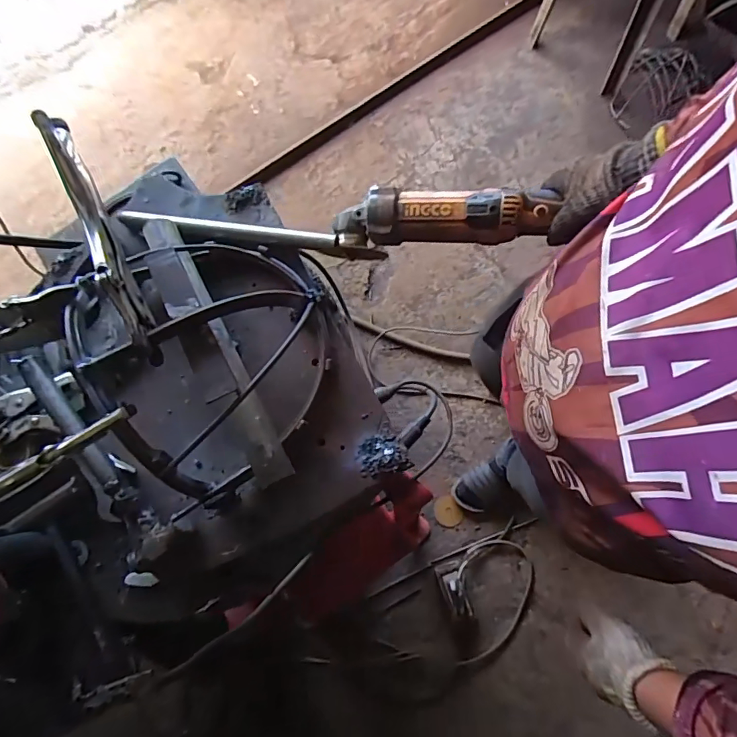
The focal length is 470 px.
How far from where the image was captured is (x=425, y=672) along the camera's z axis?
1122mm

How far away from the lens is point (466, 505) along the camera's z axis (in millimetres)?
1199

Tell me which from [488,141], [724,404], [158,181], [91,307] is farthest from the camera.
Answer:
[488,141]

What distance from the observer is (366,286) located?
1.366 metres

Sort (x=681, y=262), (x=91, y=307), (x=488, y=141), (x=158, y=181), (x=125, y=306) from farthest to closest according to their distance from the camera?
(x=488, y=141)
(x=158, y=181)
(x=91, y=307)
(x=125, y=306)
(x=681, y=262)

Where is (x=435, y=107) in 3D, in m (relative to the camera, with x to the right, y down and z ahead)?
(0.208, -0.812, 1.450)

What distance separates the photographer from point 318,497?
0.430 metres

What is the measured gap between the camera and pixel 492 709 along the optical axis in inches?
43.19

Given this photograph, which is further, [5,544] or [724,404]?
[5,544]

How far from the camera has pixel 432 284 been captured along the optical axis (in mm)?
1340

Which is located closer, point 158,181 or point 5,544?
point 5,544

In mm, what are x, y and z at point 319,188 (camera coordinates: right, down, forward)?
(-153, -560, 1447)

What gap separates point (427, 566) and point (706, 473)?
1074 millimetres

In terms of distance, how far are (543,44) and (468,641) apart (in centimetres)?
174.3

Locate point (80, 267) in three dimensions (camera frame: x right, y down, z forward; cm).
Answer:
(-32.9, -11.5, 53.1)

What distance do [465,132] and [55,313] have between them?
1.352m

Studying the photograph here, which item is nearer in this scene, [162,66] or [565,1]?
[565,1]

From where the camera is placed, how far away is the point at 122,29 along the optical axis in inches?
75.98

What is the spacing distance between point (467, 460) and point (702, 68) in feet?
4.242

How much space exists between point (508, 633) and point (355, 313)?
91.0 cm

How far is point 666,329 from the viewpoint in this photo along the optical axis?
0.225 meters

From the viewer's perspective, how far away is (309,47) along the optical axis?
5.267 feet

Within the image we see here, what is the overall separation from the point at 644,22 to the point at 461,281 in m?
0.840
